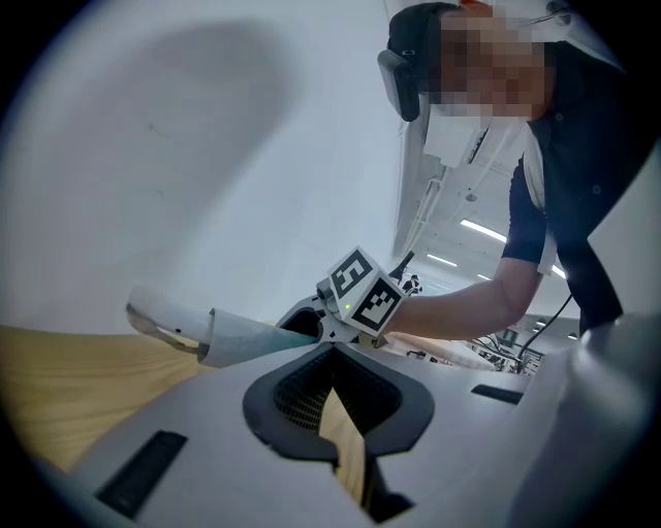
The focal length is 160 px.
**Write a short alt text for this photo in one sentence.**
A fisheye view shows a person in a dark top reaching toward a device in a white-walled room.

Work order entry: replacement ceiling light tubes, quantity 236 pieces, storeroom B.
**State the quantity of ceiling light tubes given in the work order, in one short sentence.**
The work order lists 236 pieces.

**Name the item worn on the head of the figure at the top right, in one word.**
Cap

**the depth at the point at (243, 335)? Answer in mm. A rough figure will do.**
130

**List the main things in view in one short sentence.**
In view are a person, a cube with black-and-white markers, a pale wall, a yellowish surface, ceiling lights and grey and black device parts.

